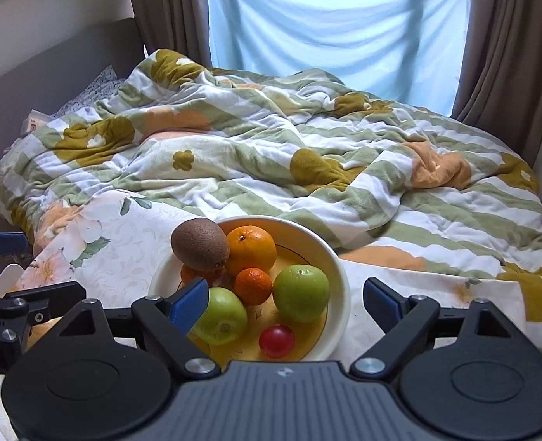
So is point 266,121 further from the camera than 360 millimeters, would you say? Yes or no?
yes
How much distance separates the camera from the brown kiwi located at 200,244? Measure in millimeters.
256 millimeters
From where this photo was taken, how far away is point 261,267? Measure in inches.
11 inches
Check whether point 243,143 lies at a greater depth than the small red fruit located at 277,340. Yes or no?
yes
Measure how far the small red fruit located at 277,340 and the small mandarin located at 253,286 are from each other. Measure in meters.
0.05 meters
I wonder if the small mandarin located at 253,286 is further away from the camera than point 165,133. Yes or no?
no
